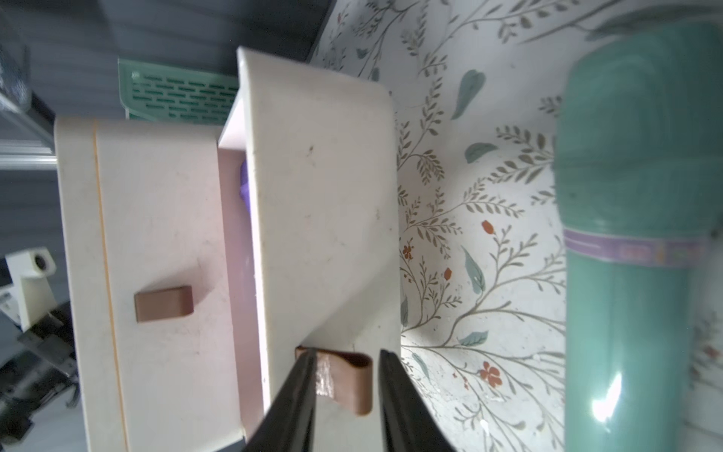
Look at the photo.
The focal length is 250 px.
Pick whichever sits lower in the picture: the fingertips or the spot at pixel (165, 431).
the spot at pixel (165, 431)
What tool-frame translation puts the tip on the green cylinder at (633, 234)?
96 millimeters right; 46 millimeters up; 14 millimeters forward
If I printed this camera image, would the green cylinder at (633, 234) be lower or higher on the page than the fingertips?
higher
